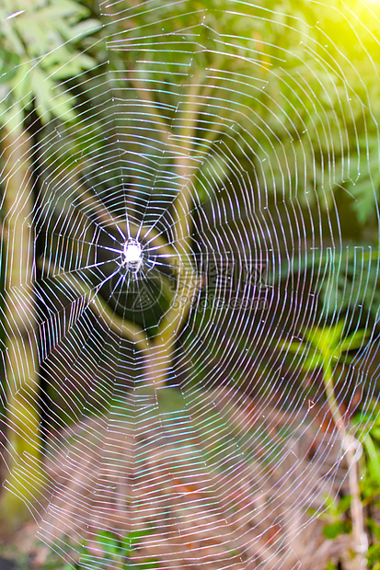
Euclidean the plant stem at (352,470)–the green foliage at (325,346) - 11.3 cm.
the spot at (243,484) depth from viewpoint - 46.4 cm.
farther from camera (the green foliage at (325,346) vs the spot at (289,296)) - The spot at (289,296).
the spot at (40,213) vs the plant stem at (352,470) closest - The plant stem at (352,470).
